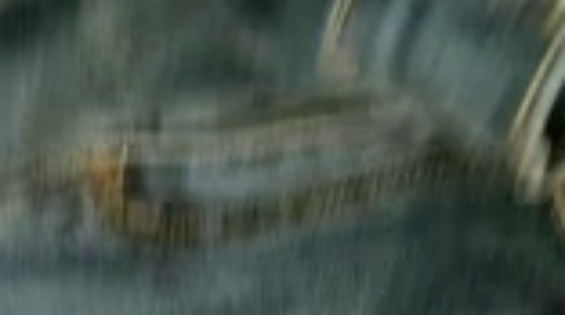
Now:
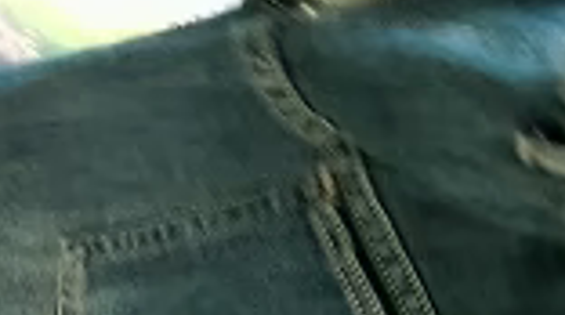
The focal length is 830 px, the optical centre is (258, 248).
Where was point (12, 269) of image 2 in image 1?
out of view
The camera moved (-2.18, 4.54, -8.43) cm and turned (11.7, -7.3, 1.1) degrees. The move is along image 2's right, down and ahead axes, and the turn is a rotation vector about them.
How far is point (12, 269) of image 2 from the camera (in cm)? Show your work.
Match in image 1: out of view, so can't triangulate
Estimated depth ≈ 36.9 cm
